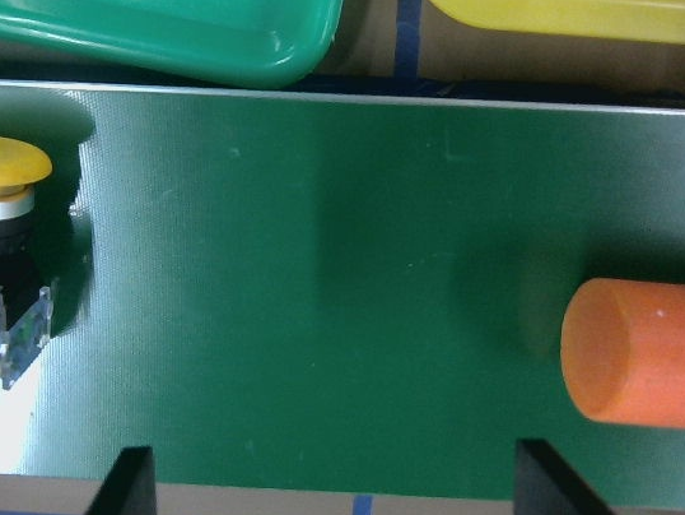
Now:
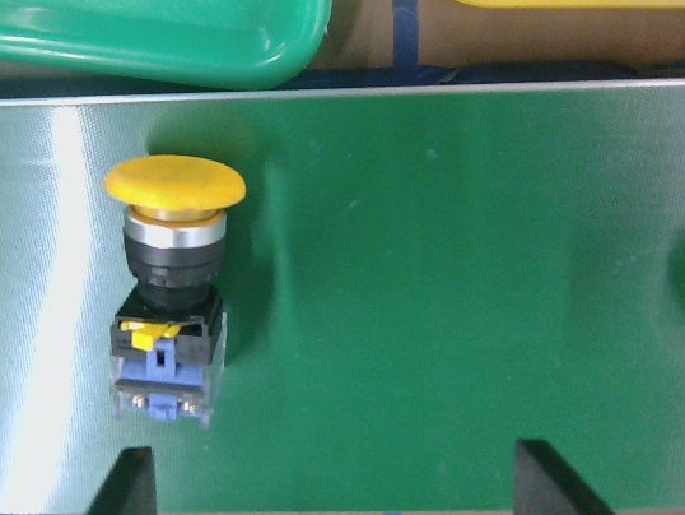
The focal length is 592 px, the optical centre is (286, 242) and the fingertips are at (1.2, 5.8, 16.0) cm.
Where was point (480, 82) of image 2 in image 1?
[474, 97]
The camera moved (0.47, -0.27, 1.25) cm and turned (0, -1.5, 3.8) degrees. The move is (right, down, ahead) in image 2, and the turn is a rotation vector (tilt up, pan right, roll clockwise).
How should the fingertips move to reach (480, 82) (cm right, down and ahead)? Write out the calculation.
In image 1: (474, 97)
Lens distortion: small
With the camera's turn undone = (474, 97) rotated by (0, 1.5, -3.8) degrees = (481, 83)
Parallax in x = 481 - 480 = 1 px, too small to triangulate
Estimated depth ≈ 23.9 cm
Right of the camera = (x - centre x) × depth / focal length = (480 - 286) × 23.9 / 592 = 7.8 cm
Down from the camera = (y - centre y) × depth / focal length = (82 - 242) × 23.9 / 592 = -6.5 cm
Offset = (right, down, depth) - fingertips = (7.8, -6.5, 23.9) - (1.2, 5.8, 16.0) = (6.6, -12.3, 7.9) cm
Is that point where the fingertips would close? no
